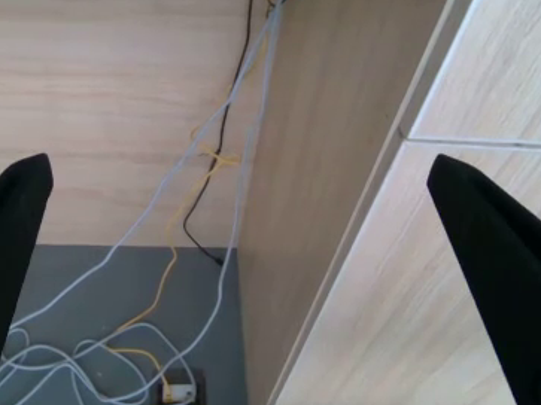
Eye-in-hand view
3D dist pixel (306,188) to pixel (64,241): 85.2cm
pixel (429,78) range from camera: 35.8cm
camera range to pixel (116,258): 126.0cm
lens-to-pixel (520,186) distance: 44.4cm
